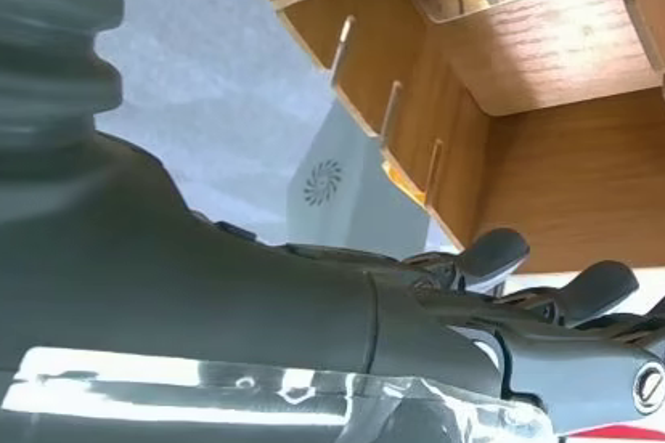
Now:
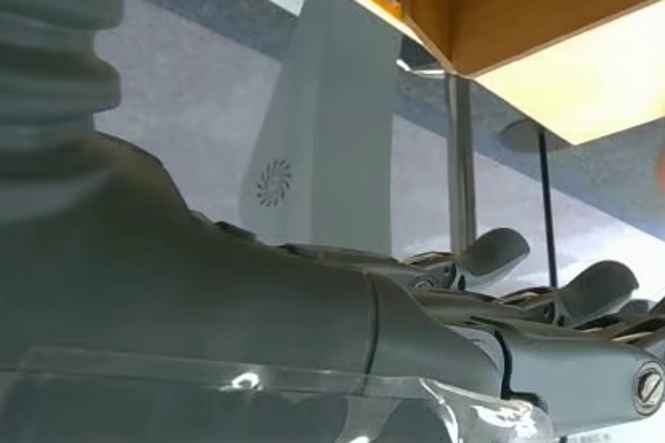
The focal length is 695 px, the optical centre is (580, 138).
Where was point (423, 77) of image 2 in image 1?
hidden
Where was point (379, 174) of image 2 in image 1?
hidden
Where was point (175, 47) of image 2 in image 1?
[262, 26]
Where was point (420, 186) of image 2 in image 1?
hidden
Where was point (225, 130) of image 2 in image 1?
[293, 109]
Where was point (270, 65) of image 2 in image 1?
hidden
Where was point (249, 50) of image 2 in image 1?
hidden
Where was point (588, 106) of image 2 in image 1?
hidden
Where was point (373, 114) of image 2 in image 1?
hidden
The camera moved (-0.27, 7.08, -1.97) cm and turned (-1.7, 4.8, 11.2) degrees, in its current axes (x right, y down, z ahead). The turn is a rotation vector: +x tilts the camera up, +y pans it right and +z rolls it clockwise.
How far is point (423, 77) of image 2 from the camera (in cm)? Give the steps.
In image 1: hidden, so can't triangulate
Estimated depth: about 208.6 cm
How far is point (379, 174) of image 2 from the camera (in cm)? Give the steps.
In image 1: hidden, so can't triangulate
Estimated depth: about 141.4 cm
